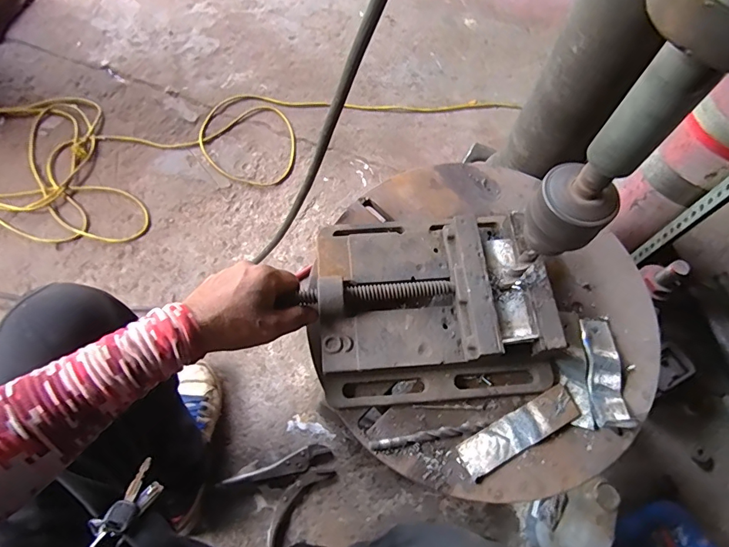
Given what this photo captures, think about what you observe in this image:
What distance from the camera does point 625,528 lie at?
2.467ft

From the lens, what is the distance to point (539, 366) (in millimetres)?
464

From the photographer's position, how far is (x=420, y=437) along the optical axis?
0.435m

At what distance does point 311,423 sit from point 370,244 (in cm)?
48.2

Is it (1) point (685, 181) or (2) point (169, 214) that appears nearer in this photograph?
(1) point (685, 181)

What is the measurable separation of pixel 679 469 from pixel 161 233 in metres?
1.138

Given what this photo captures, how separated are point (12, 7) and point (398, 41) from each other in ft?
3.602

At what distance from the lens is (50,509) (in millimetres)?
404

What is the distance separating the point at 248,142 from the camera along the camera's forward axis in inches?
43.03

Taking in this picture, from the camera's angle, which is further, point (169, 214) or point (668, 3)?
point (169, 214)

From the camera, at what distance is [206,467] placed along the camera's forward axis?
67.1 centimetres

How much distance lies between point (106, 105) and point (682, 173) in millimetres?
1268

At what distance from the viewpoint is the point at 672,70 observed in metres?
0.202

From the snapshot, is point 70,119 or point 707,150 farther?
point 70,119

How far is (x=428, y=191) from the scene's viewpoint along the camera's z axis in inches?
21.99

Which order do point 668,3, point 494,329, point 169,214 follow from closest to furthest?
point 668,3 → point 494,329 → point 169,214

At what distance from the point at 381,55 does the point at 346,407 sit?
104.9cm

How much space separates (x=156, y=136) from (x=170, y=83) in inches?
6.60

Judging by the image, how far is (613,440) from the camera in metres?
0.442

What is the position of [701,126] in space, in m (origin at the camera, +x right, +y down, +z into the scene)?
(0.508, -0.221, 0.662)

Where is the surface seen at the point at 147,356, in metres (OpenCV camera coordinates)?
(-0.173, 0.066, 0.350)

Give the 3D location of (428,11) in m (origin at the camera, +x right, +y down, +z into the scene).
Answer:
(0.192, -0.781, 1.312)

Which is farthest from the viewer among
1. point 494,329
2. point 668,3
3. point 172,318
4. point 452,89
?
point 452,89
